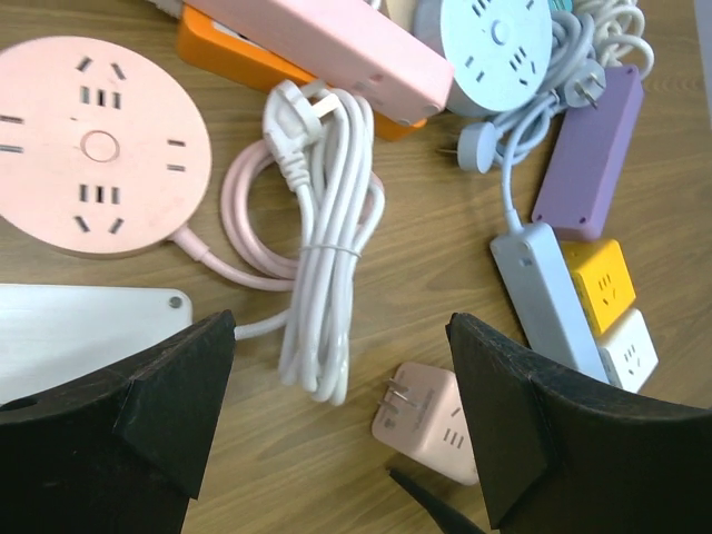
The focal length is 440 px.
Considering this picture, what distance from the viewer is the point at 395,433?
0.894 ft

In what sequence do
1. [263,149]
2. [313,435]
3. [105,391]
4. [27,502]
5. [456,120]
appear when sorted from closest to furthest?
[27,502] → [105,391] → [263,149] → [313,435] → [456,120]

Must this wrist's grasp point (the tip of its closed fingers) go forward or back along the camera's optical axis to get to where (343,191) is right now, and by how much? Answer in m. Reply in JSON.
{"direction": "forward", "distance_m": 0.079}

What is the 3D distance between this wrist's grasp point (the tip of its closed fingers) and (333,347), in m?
0.06

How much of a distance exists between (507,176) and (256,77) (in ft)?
0.62

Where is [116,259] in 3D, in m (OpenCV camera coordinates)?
(-0.127, -0.007, 0.225)

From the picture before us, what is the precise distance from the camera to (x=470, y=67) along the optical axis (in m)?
0.27

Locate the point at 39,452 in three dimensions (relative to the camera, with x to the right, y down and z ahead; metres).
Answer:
(-0.044, 0.025, 0.059)

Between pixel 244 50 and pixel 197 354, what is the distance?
0.18 metres

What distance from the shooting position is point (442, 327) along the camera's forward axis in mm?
333

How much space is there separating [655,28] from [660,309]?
33.5cm

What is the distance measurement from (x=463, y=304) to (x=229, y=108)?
0.22 meters

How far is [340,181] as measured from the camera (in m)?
0.23

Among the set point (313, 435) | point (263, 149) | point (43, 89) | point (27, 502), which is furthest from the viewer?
point (313, 435)

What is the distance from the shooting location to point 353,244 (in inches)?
8.96

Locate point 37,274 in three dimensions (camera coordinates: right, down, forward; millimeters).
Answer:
(-155, 0, 208)

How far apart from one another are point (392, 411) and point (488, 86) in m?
0.22

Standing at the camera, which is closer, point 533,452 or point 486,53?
point 533,452

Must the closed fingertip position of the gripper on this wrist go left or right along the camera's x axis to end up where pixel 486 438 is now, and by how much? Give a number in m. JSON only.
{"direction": "right", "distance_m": 0.038}

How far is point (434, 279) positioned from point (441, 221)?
0.04 m

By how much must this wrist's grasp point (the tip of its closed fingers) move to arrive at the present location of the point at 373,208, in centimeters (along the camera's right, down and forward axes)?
(1.3, -5.1, 8.5)

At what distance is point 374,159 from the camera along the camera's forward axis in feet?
1.01

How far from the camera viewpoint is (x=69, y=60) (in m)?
0.19

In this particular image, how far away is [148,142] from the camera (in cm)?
20.7

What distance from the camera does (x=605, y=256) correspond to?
1.133 feet

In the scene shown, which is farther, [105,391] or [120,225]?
[120,225]

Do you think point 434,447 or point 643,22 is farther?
point 643,22
